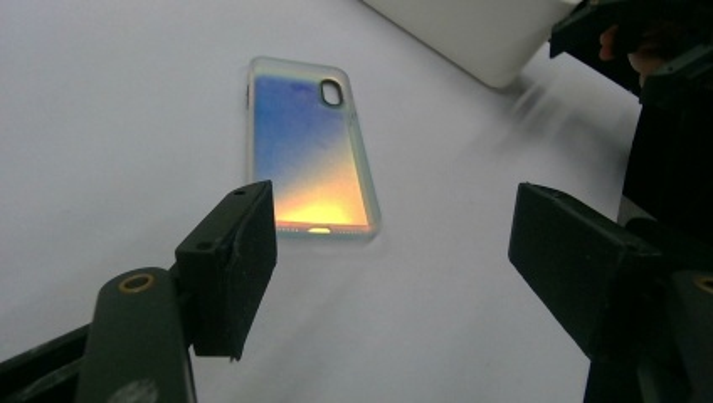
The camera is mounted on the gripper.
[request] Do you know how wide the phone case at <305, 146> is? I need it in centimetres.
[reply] 7.6 centimetres
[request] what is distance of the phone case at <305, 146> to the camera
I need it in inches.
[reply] 9.3 inches
